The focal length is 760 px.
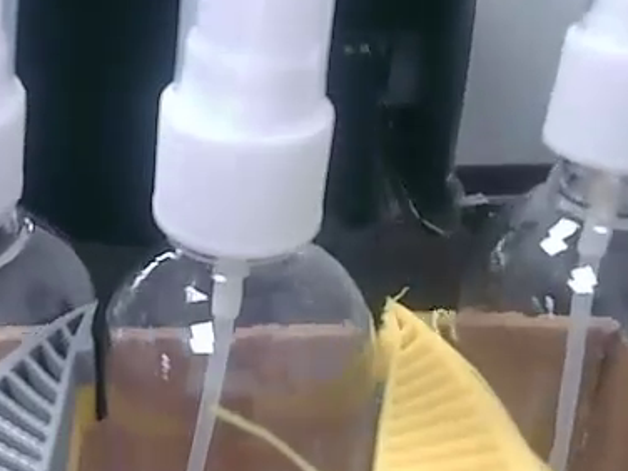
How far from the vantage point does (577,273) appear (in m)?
0.12

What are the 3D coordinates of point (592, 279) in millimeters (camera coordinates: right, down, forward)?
(40, 6, 118)

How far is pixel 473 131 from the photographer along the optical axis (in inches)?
67.18

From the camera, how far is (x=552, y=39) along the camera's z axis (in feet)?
5.28

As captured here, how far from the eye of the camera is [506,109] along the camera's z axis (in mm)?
1688

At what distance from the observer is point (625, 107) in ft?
0.34

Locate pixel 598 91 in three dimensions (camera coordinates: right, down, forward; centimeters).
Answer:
(3.7, -1.9, 10.6)

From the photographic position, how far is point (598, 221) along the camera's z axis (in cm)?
11.5

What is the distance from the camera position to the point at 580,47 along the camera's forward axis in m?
0.11

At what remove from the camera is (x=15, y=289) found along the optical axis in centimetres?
11.2

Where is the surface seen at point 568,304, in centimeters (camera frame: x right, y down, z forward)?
(3.8, 1.0, 12.0)

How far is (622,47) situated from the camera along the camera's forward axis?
0.338 feet
